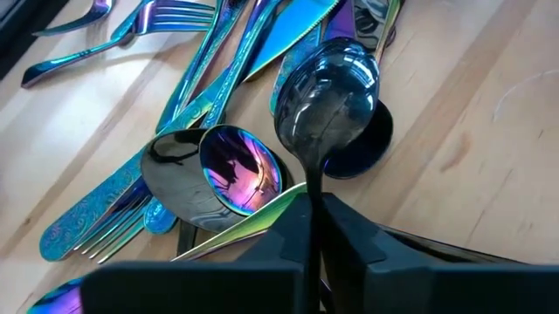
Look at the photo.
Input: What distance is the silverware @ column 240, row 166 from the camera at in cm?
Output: 11.3
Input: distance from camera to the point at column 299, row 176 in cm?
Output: 11.8
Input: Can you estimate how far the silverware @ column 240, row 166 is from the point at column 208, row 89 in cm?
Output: 5.0
